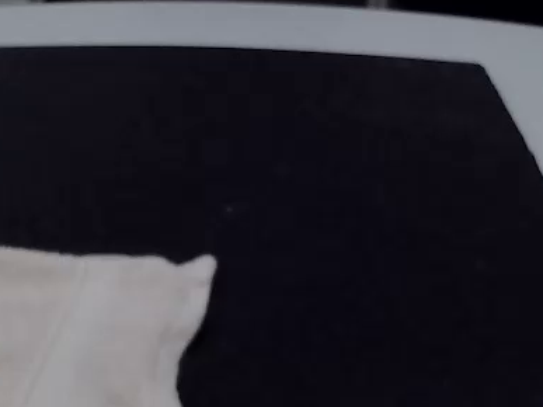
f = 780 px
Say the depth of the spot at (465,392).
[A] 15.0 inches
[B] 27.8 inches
[A]
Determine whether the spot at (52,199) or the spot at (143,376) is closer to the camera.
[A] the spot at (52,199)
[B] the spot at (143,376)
[B]
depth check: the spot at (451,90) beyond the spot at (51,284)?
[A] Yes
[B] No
[A]
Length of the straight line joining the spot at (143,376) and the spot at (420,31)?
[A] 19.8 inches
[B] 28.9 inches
[B]
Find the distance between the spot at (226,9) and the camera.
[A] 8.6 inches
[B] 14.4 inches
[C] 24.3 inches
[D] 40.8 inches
[D]
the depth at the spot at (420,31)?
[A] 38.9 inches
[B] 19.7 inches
[A]
